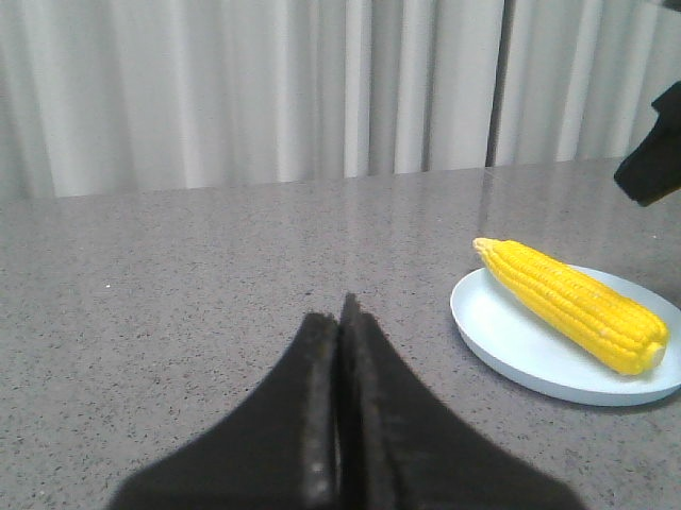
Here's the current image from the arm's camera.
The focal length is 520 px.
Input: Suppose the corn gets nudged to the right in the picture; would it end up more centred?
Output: No
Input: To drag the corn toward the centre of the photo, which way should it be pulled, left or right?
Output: Left
